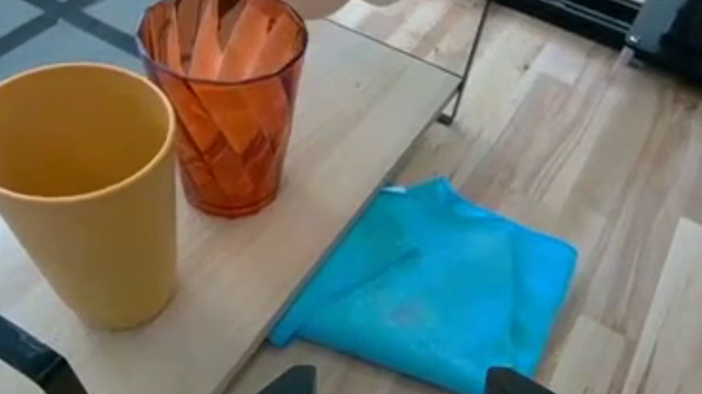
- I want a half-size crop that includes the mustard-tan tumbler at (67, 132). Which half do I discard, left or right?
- right
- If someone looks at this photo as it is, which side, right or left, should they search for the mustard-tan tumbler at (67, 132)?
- left
